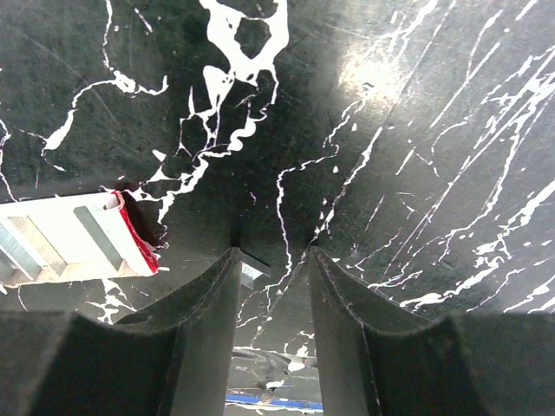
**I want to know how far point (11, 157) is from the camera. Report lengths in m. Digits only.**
0.12

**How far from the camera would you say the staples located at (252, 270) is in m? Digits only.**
0.16

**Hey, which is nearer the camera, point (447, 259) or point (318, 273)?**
point (318, 273)

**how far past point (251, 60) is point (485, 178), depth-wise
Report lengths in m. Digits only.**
0.03

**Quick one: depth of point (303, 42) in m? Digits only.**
0.09

